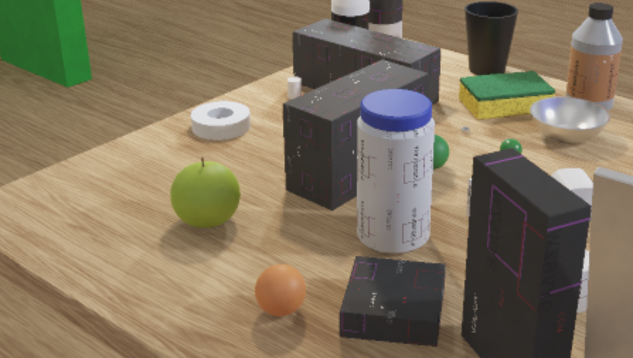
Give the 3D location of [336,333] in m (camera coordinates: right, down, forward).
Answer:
(0.017, 0.127, 0.716)

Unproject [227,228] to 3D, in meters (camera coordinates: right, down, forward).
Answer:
(-0.087, 0.048, 0.862)

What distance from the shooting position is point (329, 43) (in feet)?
3.649

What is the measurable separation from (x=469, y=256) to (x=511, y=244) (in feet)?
0.223

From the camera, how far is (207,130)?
3.384 feet

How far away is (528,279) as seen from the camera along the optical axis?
0.589m

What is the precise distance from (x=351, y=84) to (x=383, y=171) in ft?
0.584

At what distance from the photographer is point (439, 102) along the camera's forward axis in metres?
1.119

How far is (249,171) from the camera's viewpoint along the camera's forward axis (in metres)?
0.963

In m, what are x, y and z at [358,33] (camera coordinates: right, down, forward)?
(0.056, -0.195, 1.138)

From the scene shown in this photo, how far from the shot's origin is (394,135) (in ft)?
2.458

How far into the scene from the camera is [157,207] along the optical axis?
90.1cm

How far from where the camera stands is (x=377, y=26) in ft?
4.191

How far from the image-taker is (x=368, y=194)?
787mm
